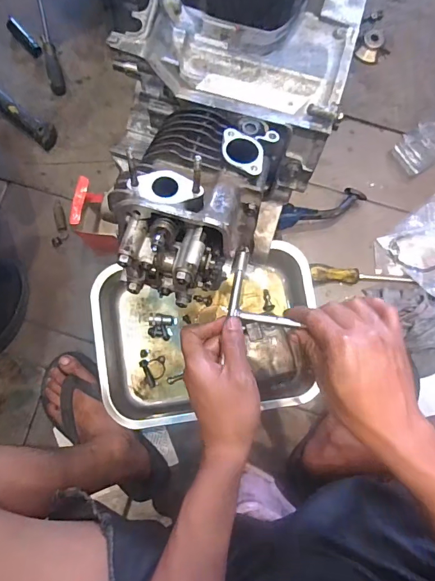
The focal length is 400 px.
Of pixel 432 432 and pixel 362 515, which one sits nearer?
pixel 432 432

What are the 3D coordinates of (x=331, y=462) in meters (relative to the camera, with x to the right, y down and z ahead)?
(0.164, 0.249, 0.561)

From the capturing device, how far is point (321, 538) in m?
0.417

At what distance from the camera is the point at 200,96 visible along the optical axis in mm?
381

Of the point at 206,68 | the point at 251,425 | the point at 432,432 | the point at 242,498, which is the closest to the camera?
the point at 432,432

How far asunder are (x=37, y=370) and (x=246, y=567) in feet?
1.488

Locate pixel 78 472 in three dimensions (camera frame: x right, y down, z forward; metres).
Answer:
(-0.173, 0.227, 0.484)

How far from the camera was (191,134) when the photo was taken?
366 millimetres

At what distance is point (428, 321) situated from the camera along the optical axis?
0.635 m

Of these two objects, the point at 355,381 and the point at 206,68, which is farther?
the point at 206,68

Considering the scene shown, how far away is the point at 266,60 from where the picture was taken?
15.03 inches

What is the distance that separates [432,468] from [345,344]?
0.352 feet

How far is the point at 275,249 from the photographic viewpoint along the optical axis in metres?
0.632

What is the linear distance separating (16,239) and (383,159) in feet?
2.208

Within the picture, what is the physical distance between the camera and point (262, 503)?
531 millimetres

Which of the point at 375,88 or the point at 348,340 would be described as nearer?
the point at 348,340

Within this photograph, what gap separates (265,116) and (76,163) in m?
0.471

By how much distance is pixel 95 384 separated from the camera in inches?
24.89

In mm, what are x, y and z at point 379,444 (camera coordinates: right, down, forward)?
(124, 118, 299)

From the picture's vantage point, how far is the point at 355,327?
32.4 centimetres

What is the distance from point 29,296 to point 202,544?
20.57 inches

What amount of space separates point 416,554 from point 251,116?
44.9 cm

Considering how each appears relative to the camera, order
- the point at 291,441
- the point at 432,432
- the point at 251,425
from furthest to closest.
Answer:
the point at 291,441
the point at 251,425
the point at 432,432
